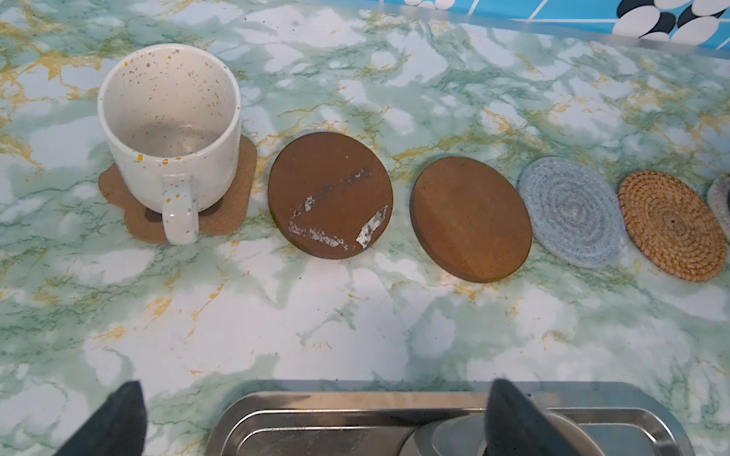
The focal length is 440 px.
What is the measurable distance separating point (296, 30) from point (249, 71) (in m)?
0.076

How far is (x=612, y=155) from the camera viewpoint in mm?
493

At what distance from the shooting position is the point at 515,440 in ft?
0.302

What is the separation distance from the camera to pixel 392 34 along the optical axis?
481 millimetres

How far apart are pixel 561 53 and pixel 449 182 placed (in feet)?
0.849

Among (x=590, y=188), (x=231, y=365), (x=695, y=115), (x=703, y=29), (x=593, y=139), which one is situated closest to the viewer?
(x=231, y=365)

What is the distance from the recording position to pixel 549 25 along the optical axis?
563 mm

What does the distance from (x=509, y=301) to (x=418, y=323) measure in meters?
0.083

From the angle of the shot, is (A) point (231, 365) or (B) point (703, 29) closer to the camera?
(A) point (231, 365)

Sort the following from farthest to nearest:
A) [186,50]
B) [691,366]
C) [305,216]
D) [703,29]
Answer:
[703,29], [691,366], [305,216], [186,50]

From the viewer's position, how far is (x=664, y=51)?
23.29 inches

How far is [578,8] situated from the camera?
575 millimetres

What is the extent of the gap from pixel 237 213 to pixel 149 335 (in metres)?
0.104

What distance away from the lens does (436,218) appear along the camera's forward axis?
39.3 centimetres

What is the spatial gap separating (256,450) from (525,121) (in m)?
0.384

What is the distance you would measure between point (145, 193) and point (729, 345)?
1.618 ft

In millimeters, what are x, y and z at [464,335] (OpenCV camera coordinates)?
(75, 75, 374)

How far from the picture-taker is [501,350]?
1.242 ft

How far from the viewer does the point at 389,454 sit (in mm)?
327

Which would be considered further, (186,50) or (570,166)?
(570,166)

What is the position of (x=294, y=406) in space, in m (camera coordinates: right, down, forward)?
(-0.048, 0.108, 0.310)

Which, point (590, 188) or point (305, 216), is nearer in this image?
point (305, 216)

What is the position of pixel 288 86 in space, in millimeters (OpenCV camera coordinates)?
(-76, -133, 417)
